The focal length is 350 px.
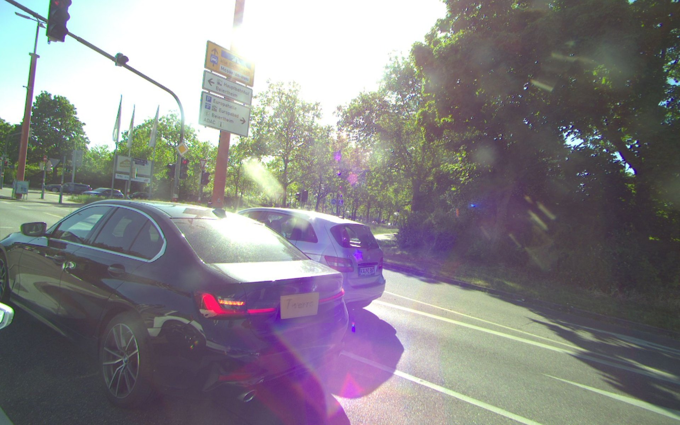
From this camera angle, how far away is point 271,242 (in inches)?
130

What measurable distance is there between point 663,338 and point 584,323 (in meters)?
1.45

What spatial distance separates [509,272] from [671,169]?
5311mm

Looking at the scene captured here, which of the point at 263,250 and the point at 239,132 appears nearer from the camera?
the point at 263,250

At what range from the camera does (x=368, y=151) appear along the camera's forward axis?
94.7 ft

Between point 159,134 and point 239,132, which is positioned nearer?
point 239,132

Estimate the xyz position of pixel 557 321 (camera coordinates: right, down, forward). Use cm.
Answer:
(476, 211, 768)

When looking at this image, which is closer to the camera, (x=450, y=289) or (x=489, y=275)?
(x=450, y=289)

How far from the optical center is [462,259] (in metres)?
14.6

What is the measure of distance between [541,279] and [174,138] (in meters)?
38.3

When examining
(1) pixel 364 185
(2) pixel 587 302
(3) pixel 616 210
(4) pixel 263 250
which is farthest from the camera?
(1) pixel 364 185

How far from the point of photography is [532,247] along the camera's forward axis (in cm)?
1326

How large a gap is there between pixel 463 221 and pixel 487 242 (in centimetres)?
213

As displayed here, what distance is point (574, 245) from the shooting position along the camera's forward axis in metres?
12.4

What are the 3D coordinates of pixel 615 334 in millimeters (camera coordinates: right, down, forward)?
(5652, 2244, 7228)

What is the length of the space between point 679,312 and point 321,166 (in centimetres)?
2768

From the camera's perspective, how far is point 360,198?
3052cm

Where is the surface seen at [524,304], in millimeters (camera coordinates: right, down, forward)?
(4962, 2146, 9491)

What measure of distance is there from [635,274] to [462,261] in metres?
5.47

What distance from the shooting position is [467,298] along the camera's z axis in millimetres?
9068

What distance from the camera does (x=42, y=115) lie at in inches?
2208

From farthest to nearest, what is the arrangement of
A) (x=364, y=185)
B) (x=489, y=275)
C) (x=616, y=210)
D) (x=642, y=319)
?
(x=364, y=185) > (x=616, y=210) > (x=489, y=275) > (x=642, y=319)

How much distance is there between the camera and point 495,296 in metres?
10.3
